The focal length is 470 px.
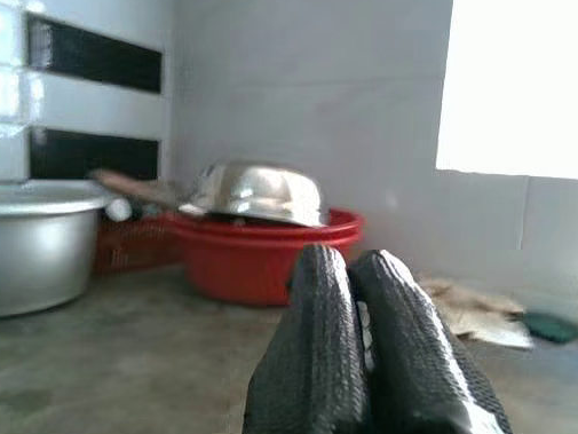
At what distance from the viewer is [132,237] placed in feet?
2.375

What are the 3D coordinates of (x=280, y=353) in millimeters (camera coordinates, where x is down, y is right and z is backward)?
(19, -1, -66)

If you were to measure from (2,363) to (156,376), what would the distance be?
0.424ft

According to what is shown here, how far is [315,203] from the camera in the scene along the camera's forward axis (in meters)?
0.645

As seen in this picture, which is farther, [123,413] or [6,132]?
[6,132]

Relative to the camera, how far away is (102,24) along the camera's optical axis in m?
0.904

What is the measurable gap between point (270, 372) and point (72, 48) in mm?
953

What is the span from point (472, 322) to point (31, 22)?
0.842 m

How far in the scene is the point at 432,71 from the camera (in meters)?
0.736

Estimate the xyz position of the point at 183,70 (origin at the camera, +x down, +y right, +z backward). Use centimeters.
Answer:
(-31.2, -22.4, -100.7)

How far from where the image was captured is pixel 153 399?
349 millimetres

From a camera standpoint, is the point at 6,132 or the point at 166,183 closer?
the point at 6,132

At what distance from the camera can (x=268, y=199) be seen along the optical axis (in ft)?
2.028

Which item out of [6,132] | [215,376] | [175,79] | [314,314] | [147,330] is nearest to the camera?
[314,314]

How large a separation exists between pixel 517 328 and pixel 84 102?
2.709 feet

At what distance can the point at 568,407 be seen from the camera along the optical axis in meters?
0.373

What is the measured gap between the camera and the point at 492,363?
452 millimetres
